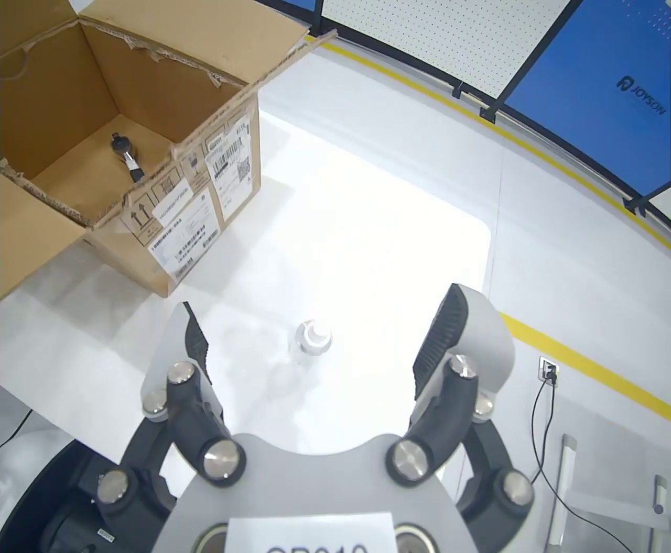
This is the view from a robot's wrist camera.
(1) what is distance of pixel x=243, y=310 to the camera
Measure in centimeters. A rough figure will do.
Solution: Close to 35 centimeters.
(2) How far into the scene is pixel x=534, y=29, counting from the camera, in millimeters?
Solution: Depth: 1422 millimeters.
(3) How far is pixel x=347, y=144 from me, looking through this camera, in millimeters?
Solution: I'd estimate 1481 millimeters.
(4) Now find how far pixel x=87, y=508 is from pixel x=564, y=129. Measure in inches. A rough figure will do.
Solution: I get 125 inches.
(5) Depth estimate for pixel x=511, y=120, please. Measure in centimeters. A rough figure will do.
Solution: It's 197 centimeters away.
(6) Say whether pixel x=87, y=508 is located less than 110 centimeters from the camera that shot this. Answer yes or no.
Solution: Yes
